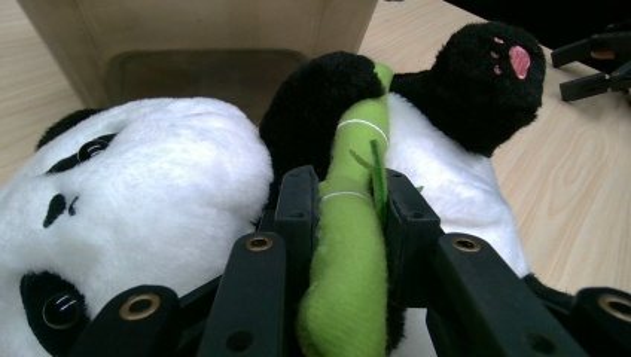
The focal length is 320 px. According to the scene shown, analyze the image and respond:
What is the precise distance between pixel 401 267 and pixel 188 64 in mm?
194

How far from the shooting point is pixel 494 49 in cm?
12.6

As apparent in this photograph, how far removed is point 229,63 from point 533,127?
31.4 cm

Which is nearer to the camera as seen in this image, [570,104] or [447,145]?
[447,145]

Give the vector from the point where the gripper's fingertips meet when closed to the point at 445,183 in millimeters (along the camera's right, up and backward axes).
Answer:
(37, 5, -5)

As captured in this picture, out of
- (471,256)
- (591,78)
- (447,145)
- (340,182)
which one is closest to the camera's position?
(471,256)

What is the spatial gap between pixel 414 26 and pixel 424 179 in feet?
1.351

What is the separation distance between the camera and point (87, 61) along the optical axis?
0.192 metres

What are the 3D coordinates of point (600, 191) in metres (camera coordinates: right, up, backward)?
(0.258, -0.012, -0.288)

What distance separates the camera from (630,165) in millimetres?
319

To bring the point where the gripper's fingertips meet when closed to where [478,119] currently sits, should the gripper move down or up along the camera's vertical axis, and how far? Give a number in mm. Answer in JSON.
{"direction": "up", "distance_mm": 29}

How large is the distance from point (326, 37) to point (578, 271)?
0.242 metres

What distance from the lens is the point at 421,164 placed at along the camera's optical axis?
125 mm

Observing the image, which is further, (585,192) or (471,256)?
(585,192)

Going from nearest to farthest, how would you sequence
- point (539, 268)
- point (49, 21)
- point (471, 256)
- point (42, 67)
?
1. point (471, 256)
2. point (49, 21)
3. point (539, 268)
4. point (42, 67)

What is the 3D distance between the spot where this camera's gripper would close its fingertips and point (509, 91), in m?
0.069

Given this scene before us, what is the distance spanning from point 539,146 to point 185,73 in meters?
0.329

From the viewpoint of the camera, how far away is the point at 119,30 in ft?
0.598

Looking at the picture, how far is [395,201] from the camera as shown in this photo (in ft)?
0.278

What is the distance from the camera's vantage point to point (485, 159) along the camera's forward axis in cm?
15.2

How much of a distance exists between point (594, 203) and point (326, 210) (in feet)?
0.998

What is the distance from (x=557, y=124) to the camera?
0.350m

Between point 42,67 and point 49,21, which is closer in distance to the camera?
point 49,21

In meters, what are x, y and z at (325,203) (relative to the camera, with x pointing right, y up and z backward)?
(0.003, -0.007, -0.090)

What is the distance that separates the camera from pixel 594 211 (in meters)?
0.268

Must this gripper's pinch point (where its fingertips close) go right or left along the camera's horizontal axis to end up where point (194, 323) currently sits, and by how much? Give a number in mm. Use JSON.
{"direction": "left", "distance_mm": 35}

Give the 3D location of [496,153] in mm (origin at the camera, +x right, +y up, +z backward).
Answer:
(170, 22, -299)
